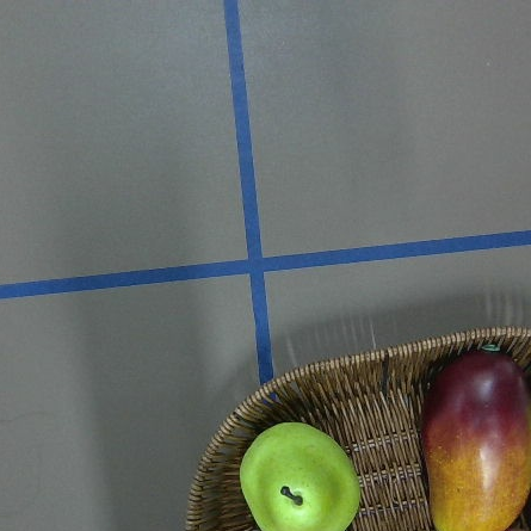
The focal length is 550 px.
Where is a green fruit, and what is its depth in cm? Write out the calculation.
Pixel: (298, 482)
Edges: (248, 507), (350, 462)
Size in the image = sqrt((350 - 248)**2 + (507 - 462)**2) = 111 px
True size ~ 6.9 cm
Depth = focal length * true size / size in the image = 550 * 6.9 / 111 = 34.2 cm
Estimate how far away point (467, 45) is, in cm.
38.2
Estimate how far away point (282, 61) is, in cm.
38.7
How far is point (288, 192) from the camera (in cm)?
38.9
